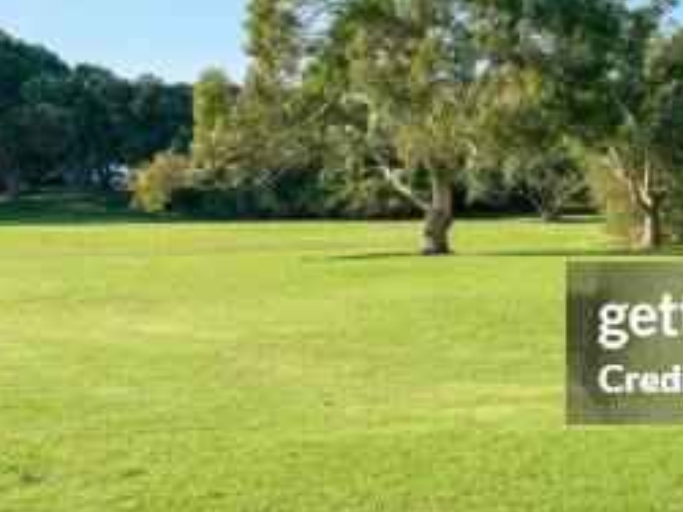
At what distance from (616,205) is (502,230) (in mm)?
11100

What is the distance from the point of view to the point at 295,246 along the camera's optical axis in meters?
41.8

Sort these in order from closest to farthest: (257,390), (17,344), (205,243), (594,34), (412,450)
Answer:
(412,450) < (257,390) < (17,344) < (594,34) < (205,243)

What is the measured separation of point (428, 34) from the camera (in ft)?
116

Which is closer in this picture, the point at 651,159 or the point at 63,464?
the point at 63,464

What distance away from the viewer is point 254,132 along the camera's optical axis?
37.1 m

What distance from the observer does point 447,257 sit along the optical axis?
3487 centimetres

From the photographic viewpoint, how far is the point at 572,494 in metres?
7.47

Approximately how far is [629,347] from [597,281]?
31.0ft

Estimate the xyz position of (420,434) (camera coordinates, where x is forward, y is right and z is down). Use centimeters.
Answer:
(944, 63, 139)

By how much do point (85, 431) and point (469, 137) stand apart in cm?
2630

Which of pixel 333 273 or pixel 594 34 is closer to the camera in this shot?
pixel 333 273

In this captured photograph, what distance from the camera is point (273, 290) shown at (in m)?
23.5

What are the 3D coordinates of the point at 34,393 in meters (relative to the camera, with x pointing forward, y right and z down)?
(11.74, -2.94, 1.30)

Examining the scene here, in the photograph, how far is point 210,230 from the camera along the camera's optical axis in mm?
58296

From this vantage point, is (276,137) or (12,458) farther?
(276,137)

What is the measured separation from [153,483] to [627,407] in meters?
4.59

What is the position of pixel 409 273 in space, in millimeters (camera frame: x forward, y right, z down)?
(27770, 1599, 402)

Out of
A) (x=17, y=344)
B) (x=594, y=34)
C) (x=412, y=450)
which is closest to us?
(x=412, y=450)

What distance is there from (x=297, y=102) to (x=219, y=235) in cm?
1593

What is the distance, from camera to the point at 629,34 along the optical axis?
140ft

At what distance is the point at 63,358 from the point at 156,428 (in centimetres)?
478

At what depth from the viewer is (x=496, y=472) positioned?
26.5 feet
